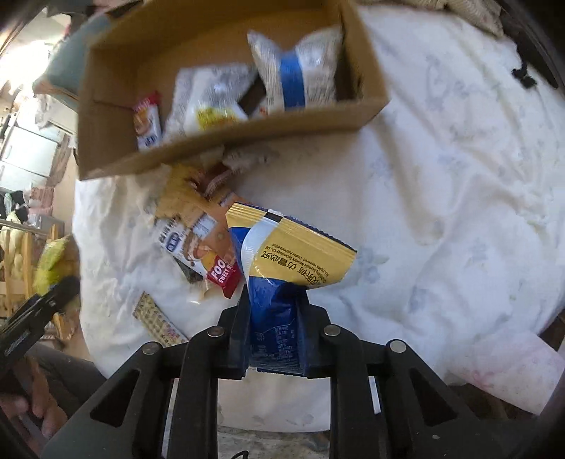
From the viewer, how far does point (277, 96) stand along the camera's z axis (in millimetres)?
153

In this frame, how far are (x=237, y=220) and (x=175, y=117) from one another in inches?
5.69

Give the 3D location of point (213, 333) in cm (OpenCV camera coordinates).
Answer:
(-2.3, 3.7, 7.4)

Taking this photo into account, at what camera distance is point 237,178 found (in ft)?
0.659

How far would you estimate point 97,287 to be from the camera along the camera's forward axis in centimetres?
23.2

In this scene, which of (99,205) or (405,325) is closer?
(405,325)

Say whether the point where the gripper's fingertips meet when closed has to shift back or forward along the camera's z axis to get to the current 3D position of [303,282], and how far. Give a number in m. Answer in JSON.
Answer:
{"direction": "back", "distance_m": 0.035}

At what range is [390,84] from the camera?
0.556 feet

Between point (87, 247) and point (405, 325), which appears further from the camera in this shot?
point (87, 247)

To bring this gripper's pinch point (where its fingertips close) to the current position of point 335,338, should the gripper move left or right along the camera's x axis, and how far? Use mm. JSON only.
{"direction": "right", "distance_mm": 21}

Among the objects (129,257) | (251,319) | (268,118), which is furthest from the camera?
(129,257)

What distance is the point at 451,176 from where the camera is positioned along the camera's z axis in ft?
0.440

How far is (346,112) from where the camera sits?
0.118 metres

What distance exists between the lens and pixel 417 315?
0.460ft

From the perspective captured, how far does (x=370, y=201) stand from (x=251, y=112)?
0.444 ft

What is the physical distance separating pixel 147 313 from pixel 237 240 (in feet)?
0.571

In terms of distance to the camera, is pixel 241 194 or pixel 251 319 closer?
pixel 251 319

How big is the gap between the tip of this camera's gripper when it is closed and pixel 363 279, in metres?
0.075

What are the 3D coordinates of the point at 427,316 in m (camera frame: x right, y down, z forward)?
(0.127, 0.067, 0.137)

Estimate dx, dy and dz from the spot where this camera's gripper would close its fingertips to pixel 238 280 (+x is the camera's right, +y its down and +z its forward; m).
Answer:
(-0.030, 0.001, 0.045)

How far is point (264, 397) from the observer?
159 millimetres

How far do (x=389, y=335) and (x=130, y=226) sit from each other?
29.8 cm

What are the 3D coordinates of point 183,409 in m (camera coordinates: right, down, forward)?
(-0.024, 0.045, 0.039)

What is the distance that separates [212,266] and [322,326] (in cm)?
11.6

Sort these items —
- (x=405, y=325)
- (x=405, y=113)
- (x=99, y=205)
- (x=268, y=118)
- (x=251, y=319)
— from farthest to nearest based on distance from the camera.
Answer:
(x=99, y=205), (x=405, y=113), (x=405, y=325), (x=268, y=118), (x=251, y=319)

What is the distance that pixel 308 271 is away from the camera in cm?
9.4

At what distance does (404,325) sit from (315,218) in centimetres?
11.8
